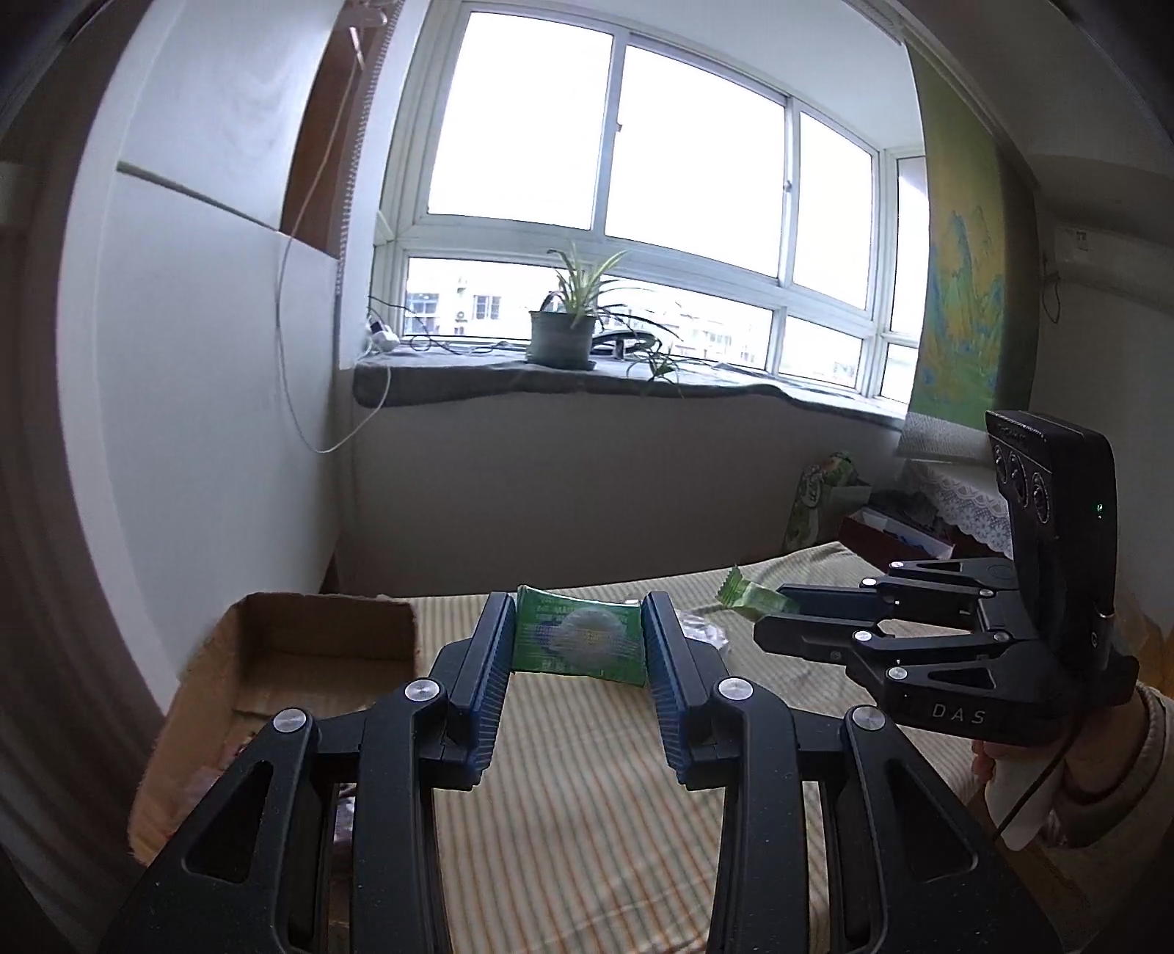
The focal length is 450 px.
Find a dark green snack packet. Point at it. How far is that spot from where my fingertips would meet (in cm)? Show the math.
Where the fingertips would meet: at (577, 606), depth ~ 13.1 cm
Dark green snack packet: at (580, 647), depth ~ 11.3 cm
Forward = object depth - fingertip depth = 11.3 - 13.1 = -1.8 cm
Right of the fingertips ~ 0.1 cm
Down from the fingertips ~ 0.7 cm
Total distance = sqrt(forward**2 + right**2 + down**2) = sqrt((-1.8)**2 + 0.1**2 + 0.7**2) = 1.9 cm
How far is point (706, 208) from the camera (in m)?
1.533
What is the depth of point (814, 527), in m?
1.060
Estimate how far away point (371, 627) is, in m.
0.329
